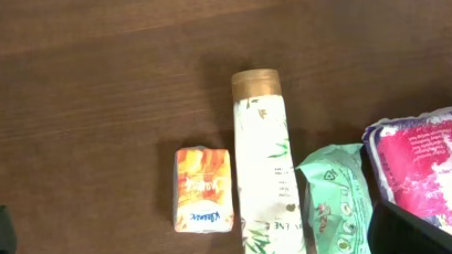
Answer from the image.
If the small orange packet at column 205, row 215 were exchanged with the teal packet at column 337, row 200, would the small orange packet at column 205, row 215 have to travel leftward in the camera's view? Answer: no
If the picture were gradually cropped from its right side, which of the teal packet at column 337, row 200 or the small orange packet at column 205, row 215 would survive longer? Answer: the small orange packet
